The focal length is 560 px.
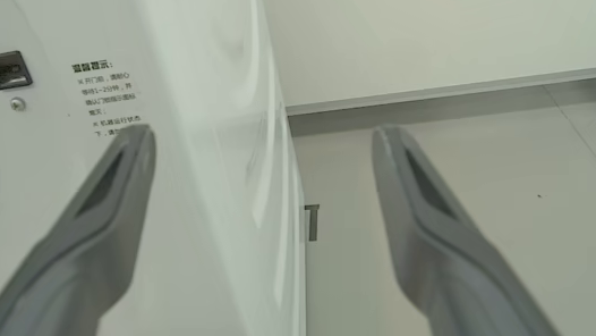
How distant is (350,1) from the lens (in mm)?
857

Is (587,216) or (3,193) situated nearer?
(3,193)

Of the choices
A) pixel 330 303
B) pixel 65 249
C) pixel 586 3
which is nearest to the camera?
pixel 65 249

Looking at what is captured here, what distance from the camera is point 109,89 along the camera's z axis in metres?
0.276

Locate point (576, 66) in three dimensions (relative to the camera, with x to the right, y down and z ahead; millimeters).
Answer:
(448, -165, 932)

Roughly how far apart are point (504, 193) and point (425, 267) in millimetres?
806

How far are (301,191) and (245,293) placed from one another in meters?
0.509

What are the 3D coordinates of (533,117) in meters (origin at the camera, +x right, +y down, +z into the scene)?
(0.394, -0.087, 0.979)

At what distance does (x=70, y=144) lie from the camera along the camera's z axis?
0.303 m

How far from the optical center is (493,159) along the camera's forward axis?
0.911 meters

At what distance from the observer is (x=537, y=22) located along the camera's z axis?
0.881m

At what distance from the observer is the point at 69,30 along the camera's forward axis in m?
0.256

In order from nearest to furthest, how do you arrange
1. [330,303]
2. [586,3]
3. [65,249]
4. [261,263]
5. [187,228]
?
[65,249], [187,228], [261,263], [330,303], [586,3]

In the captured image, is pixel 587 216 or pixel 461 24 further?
pixel 461 24

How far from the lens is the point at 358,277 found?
750 millimetres

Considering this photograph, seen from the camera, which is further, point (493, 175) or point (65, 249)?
point (493, 175)

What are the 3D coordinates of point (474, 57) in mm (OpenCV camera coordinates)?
(284, -179, 921)

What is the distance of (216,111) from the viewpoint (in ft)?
1.194

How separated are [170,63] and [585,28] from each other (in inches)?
31.98

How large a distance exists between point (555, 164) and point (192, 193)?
716mm

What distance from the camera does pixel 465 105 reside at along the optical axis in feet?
3.439

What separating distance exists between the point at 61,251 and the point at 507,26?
91.6cm

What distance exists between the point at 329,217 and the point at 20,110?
59.4 centimetres
